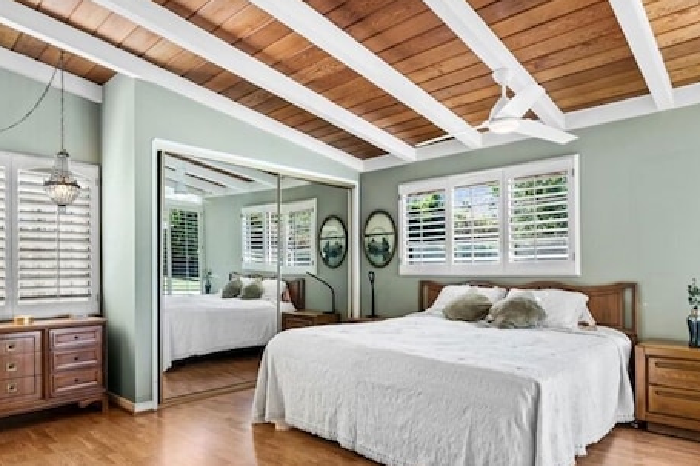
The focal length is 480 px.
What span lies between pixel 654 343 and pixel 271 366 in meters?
2.98

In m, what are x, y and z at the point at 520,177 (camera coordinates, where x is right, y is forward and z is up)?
(1.69, 4.74, 0.54)

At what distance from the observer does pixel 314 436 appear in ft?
11.5

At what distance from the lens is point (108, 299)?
4636mm

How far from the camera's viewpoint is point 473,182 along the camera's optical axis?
5.13 m

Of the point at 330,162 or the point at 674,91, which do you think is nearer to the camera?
the point at 674,91

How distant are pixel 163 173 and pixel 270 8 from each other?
6.54 ft

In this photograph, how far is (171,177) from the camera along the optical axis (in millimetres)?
4559

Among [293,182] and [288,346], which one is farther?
[293,182]

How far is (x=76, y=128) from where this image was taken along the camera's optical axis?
15.5 feet

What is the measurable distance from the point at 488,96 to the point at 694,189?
180 centimetres

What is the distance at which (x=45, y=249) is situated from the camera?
4.41 m

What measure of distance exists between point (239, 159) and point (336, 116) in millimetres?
1100

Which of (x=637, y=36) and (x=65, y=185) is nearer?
(x=637, y=36)

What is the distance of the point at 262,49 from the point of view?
394 centimetres

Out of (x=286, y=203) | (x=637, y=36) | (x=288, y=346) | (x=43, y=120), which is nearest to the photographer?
(x=637, y=36)

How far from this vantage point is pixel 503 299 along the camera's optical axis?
4286 mm

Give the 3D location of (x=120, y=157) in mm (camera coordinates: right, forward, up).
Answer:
(-2107, 4474, 682)

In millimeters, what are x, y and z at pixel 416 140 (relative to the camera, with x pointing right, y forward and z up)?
(759, 5542, 1041)

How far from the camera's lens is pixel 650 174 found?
4.01 metres

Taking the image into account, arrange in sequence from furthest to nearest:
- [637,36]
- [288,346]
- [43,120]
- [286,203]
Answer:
1. [286,203]
2. [43,120]
3. [288,346]
4. [637,36]

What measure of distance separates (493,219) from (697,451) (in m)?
2.59

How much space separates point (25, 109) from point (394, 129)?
3524mm
